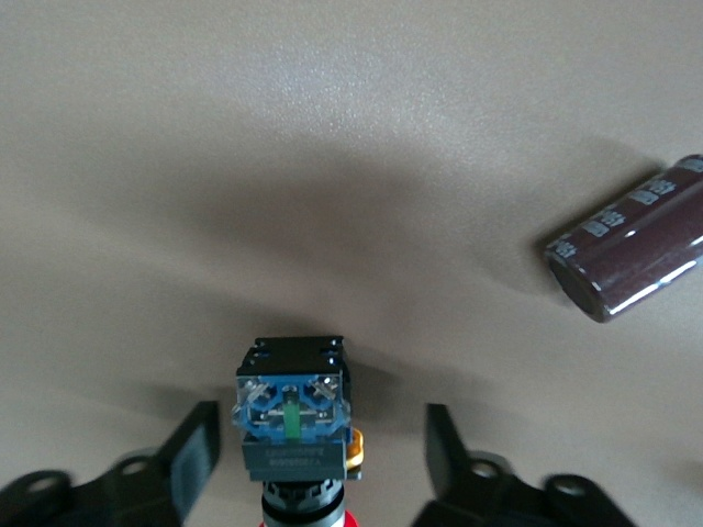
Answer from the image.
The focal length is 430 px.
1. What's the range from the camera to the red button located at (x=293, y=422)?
5.0 inches
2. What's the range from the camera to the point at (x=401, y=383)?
6.2 inches
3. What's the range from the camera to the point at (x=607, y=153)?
5.4 inches
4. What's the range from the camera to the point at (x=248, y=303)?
5.9 inches
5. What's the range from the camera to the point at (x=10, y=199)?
5.5 inches
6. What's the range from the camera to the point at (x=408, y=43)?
5.1 inches
